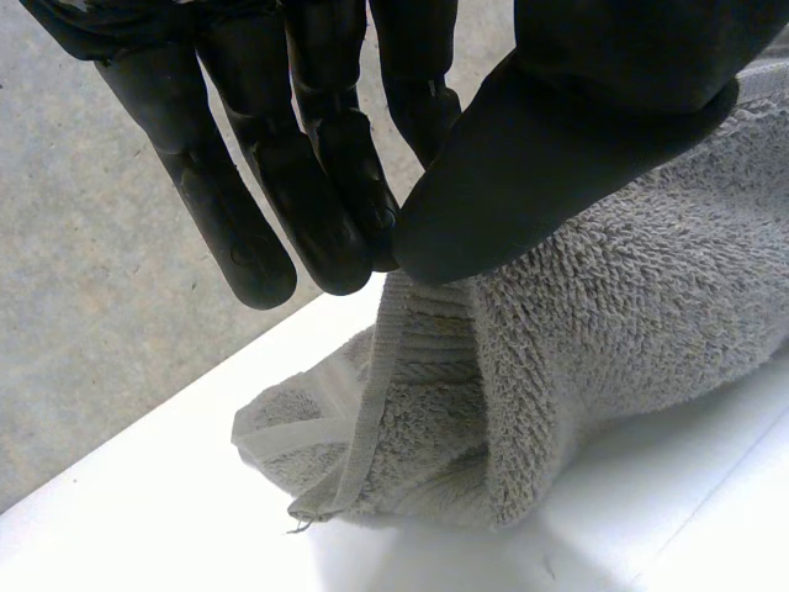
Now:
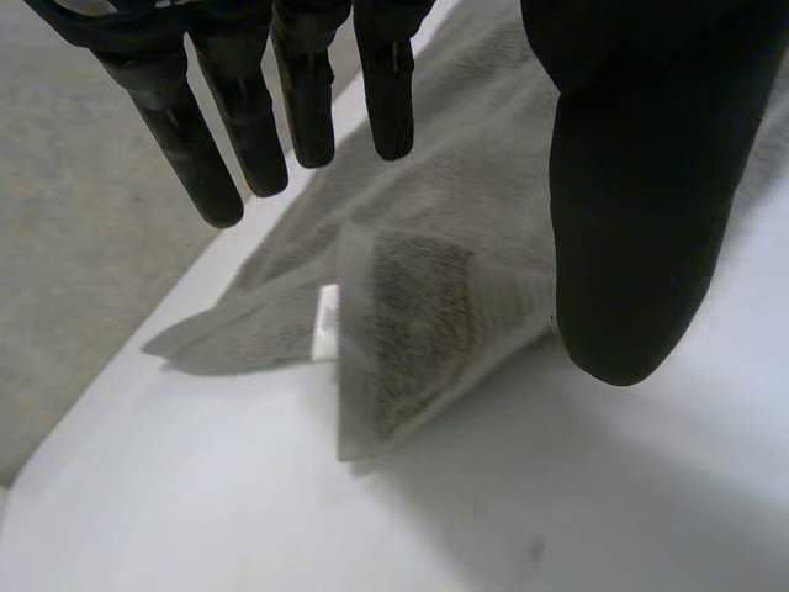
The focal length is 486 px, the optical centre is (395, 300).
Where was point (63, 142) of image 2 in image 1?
[145, 220]
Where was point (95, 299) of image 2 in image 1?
[121, 371]
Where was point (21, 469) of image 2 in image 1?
out of view
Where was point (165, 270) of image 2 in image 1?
[198, 359]
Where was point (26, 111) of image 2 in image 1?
[123, 188]
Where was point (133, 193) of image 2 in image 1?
[193, 278]
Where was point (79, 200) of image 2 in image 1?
[140, 275]
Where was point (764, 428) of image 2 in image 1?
out of view
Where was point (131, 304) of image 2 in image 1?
[154, 383]
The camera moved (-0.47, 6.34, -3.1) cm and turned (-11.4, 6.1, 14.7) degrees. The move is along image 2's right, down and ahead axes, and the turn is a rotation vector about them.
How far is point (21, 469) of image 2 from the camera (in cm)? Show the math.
Same point in image 1: out of view, so can't triangulate
Depth by eye ≈ 56.8 cm
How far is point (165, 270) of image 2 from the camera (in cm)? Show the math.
Same point in image 1: (198, 359)
Lens distortion: small
With the camera's turn undone = (198, 359) rotated by (11.4, -6.1, -14.7) degrees = (149, 320)
Parallax in y = 320 - 270 = 50 px
Pixels from centre = 320 - 300 = 20 px
Depth = (focal length × move down - pixels from centre × move ahead) / parallax = (486 × 6.34 - 20 × (-3.1)) / 50 = (3081.24 - (-62)) / 50 = 3143.24 / 50 = 62.9 cm
